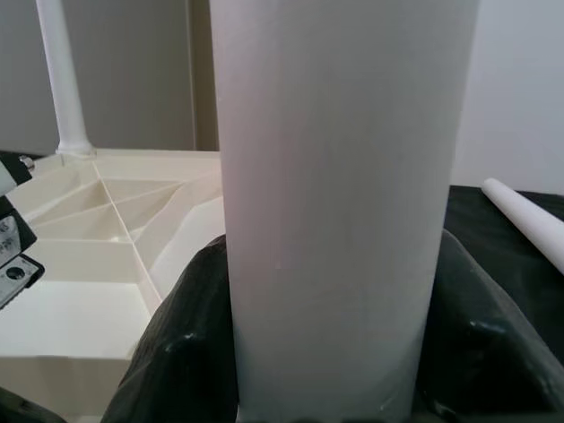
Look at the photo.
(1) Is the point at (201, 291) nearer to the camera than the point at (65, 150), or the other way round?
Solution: the point at (201, 291)
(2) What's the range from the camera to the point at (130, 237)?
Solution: approx. 0.284 m
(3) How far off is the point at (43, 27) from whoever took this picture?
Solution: approx. 0.480 m
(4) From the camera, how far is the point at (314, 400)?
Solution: approx. 0.061 m
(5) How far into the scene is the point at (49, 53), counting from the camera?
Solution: approx. 0.493 m
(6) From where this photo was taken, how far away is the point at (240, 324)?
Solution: approx. 0.062 m
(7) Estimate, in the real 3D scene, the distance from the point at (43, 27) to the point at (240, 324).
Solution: approx. 0.583 m
